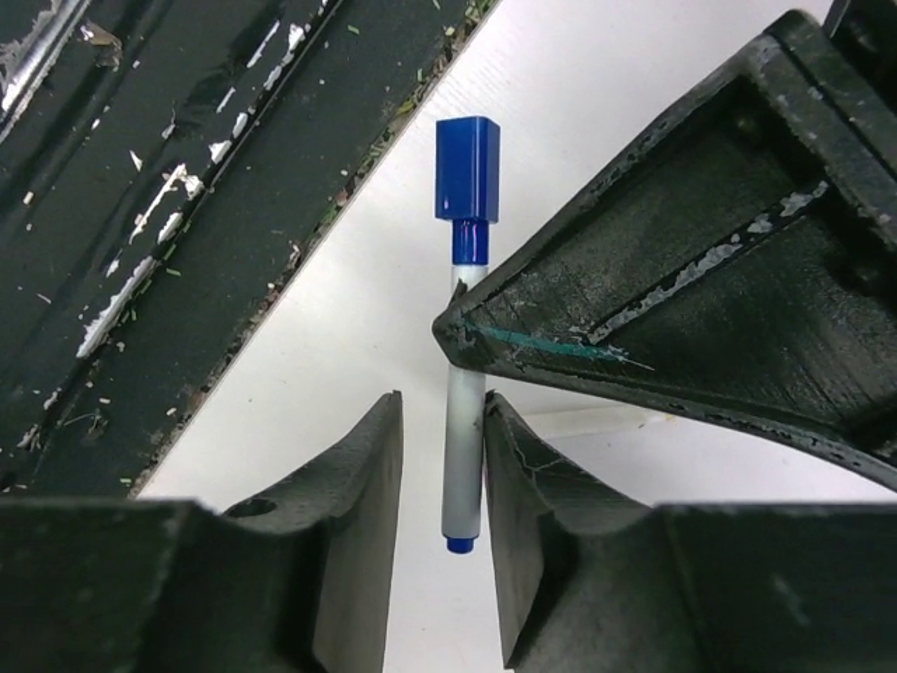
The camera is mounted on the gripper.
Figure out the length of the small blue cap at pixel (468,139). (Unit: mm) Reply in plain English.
Physically, the small blue cap at pixel (468,139) is about 22 millimeters in length.
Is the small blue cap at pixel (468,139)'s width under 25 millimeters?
Yep.
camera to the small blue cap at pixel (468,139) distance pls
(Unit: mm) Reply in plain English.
The z-distance from the camera to the small blue cap at pixel (468,139) is 121 millimeters.
